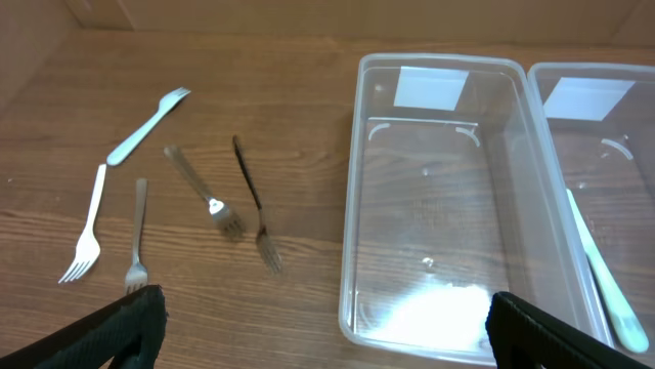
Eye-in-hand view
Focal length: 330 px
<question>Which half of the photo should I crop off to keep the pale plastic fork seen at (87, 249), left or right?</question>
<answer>right</answer>
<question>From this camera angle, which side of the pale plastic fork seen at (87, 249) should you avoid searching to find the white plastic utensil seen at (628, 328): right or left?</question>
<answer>left</answer>
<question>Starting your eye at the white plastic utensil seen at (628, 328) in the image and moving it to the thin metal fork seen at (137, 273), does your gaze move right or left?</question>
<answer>left</answer>
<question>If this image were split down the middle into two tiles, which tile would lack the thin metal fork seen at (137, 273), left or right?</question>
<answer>right</answer>
